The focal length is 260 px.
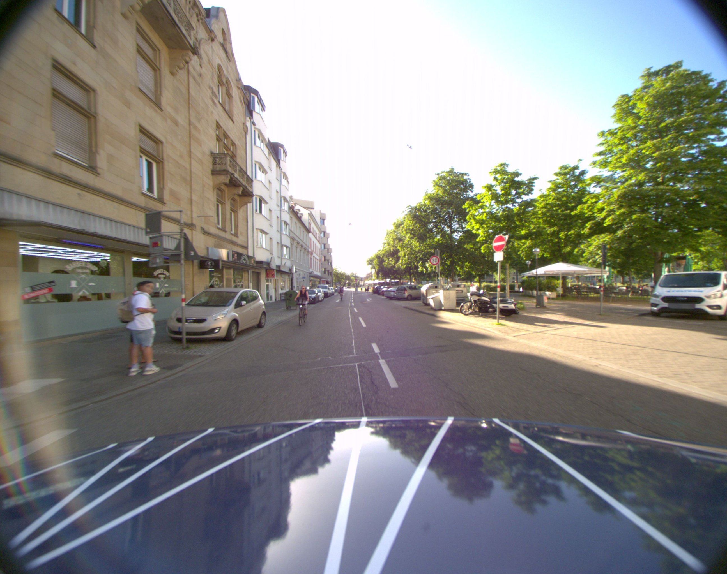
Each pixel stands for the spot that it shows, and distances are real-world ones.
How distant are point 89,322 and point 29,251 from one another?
269 centimetres

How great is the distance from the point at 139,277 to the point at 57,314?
5892mm

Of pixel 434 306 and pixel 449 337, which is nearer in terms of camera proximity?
pixel 449 337

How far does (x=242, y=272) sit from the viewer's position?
18.5 m

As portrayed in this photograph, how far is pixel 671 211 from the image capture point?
14.6 m

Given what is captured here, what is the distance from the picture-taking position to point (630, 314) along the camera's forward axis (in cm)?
1122

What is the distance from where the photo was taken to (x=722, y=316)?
31.9 ft

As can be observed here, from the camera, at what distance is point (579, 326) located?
898cm

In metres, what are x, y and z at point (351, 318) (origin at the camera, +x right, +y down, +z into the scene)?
(-0.72, 1.50, 13.36)

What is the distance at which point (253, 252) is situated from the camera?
2003 centimetres

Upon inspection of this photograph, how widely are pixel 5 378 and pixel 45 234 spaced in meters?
3.11

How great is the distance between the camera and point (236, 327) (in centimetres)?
797

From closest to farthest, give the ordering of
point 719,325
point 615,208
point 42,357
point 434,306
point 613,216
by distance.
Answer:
point 42,357 → point 719,325 → point 434,306 → point 613,216 → point 615,208

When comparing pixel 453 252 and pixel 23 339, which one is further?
pixel 453 252

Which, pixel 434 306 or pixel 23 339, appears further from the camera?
pixel 434 306

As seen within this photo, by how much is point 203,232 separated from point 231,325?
26.6ft

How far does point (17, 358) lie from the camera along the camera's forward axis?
5.93 metres

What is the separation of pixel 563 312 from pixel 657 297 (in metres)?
3.45

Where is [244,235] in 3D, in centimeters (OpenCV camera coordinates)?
(-888, -403, 1890)

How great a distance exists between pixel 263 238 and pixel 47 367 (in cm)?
1767

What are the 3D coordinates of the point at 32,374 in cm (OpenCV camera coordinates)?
(-662, 167, 508)

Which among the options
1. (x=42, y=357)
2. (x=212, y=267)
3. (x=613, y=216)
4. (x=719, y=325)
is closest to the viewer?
(x=42, y=357)

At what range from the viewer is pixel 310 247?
1878 inches
